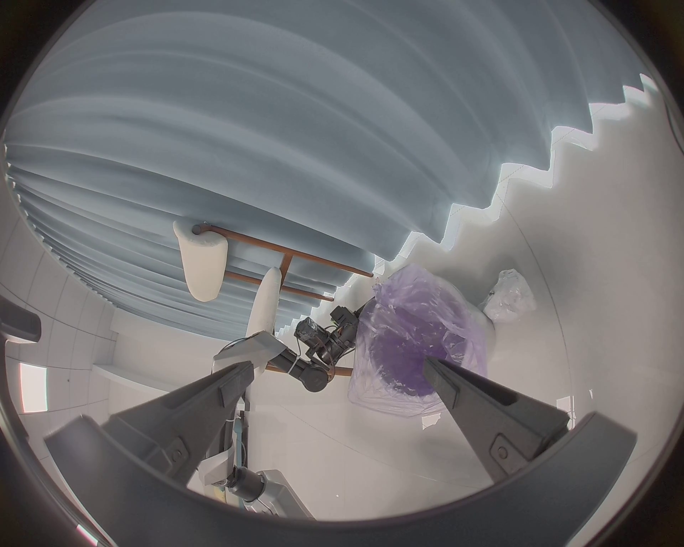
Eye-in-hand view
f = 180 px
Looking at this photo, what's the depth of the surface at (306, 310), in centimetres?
The depth is 118.6 centimetres.
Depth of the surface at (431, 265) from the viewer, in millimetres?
I'd say 578 millimetres.
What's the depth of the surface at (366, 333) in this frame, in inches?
It's about 14.8 inches away.
